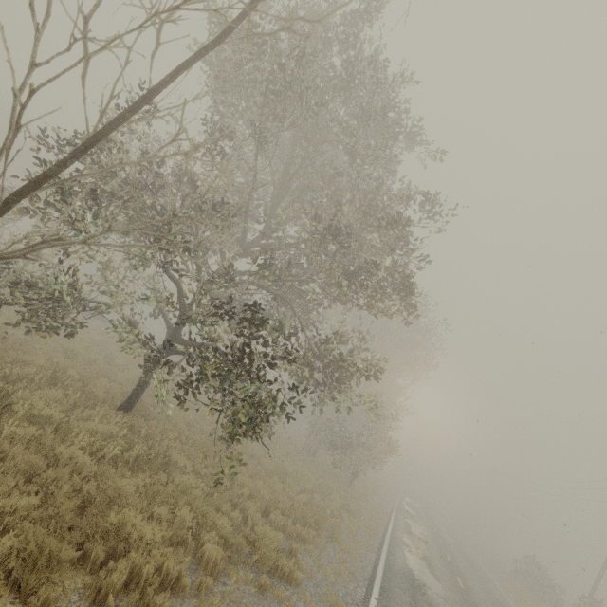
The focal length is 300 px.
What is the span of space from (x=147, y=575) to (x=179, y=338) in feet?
24.0

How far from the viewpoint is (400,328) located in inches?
967

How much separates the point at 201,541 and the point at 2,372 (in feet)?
20.8

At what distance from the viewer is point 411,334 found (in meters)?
24.8

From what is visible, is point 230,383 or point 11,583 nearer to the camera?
point 11,583

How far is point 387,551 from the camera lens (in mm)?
13141

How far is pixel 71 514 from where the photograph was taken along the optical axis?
454 centimetres

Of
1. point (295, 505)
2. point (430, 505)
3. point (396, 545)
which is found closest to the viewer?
point (295, 505)

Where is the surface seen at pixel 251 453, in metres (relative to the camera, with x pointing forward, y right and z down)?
(15.93, -2.71, 7.89)

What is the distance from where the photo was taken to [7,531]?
14.2ft

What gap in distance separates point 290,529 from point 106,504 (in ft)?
19.1

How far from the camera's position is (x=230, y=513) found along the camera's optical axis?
822 centimetres

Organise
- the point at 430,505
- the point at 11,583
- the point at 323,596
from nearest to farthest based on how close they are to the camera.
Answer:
1. the point at 11,583
2. the point at 323,596
3. the point at 430,505

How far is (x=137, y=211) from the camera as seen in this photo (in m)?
8.85

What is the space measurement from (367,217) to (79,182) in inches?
326

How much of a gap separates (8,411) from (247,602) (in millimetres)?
6421

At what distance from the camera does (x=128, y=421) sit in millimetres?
9344

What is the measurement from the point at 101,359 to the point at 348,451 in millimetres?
16513

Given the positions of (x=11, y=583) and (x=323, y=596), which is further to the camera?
(x=323, y=596)

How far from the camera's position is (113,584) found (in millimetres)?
4164

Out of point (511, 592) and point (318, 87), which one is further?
point (511, 592)

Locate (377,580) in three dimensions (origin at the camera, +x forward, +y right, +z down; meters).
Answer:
(9.59, 2.32, 8.77)

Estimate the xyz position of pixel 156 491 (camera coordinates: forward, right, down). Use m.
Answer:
(6.98, -3.37, 4.33)
